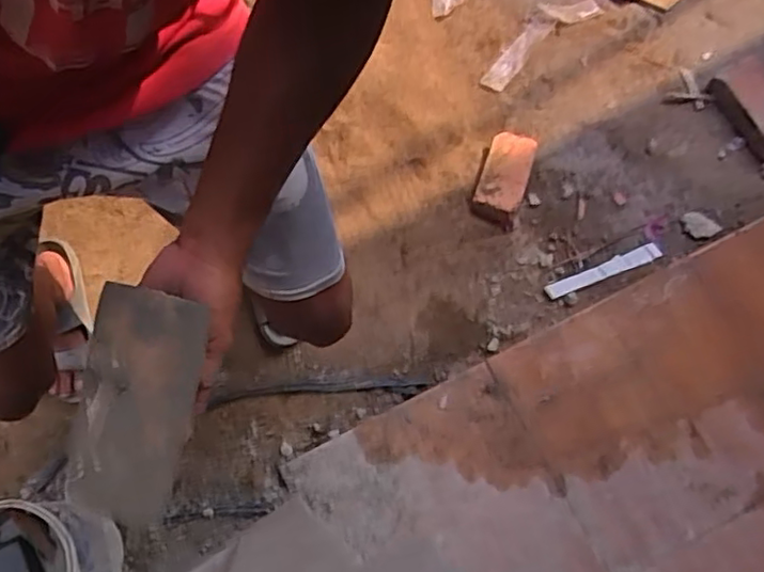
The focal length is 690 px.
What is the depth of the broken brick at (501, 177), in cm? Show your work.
Endpoints: (518, 134), (494, 210)
True span ~ 14.0 cm
Span in pixels = sqrt((518 - 494)**2 + (210 - 134)**2) = 80 px
Distance from the camera = focal length * true span / span in pixels = 690 * 14.0 / 80 = 120.8 cm
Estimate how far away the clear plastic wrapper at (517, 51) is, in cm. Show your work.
Endpoints: (543, 20), (488, 90)
True span ~ 17.6 cm
Span in pixels = sqrt((543 - 488)**2 + (90 - 20)**2) = 89 px
Distance from the camera = focal length * true span / span in pixels = 690 * 17.6 / 89 = 136.4 cm
